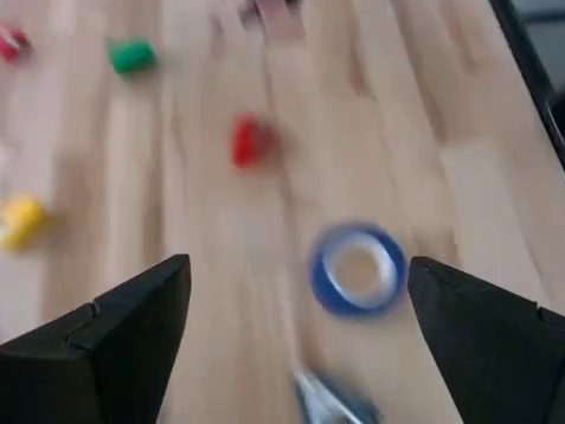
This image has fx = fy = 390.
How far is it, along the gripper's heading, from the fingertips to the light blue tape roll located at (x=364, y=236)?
Approximately 0.142m.
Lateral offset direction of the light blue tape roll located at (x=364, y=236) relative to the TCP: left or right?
right
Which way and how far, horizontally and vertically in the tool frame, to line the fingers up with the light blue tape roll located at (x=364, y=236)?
0.054m to the right, 0.047m down.
